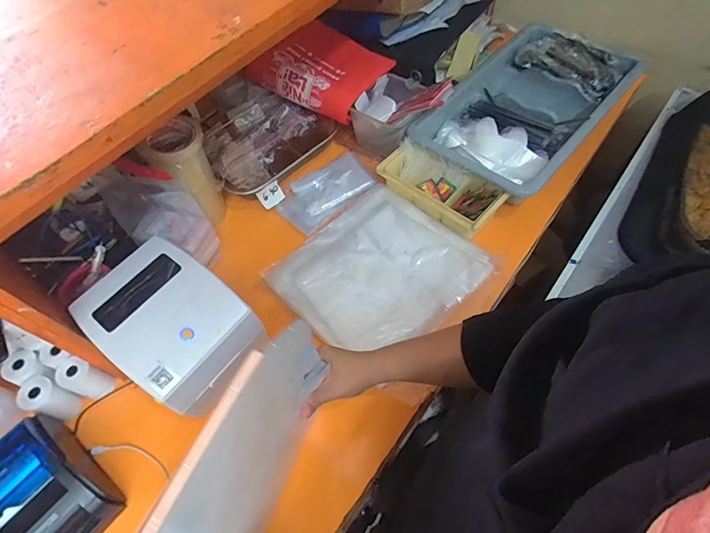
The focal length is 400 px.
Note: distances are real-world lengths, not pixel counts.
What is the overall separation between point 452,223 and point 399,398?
33.0 cm

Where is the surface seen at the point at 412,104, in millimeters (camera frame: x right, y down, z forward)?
(116, -322, 807)

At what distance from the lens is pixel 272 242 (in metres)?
0.844

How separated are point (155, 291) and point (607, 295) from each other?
55.4 cm

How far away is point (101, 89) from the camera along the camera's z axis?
450 millimetres

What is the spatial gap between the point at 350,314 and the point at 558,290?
35.8 cm

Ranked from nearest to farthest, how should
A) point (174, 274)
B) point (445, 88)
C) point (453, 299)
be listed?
point (174, 274) → point (453, 299) → point (445, 88)

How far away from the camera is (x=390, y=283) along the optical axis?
0.725 meters

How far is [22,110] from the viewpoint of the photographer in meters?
0.432

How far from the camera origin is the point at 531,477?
196 millimetres

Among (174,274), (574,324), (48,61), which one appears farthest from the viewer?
(174,274)

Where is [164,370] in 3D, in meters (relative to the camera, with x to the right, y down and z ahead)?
(-0.254, 0.139, 0.540)

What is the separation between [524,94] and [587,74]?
147 mm

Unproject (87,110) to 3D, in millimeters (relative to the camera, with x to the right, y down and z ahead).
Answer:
(-285, -166, 430)

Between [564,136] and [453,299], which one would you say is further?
[564,136]

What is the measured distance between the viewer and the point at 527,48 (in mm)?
935

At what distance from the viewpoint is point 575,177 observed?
3.296 ft

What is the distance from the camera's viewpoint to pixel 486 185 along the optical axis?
0.750m

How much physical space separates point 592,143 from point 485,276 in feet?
1.638

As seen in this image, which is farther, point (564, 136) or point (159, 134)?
point (564, 136)

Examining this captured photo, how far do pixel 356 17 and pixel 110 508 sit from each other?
39.03 inches

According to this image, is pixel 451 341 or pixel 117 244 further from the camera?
pixel 117 244

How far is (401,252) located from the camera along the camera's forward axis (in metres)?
0.742
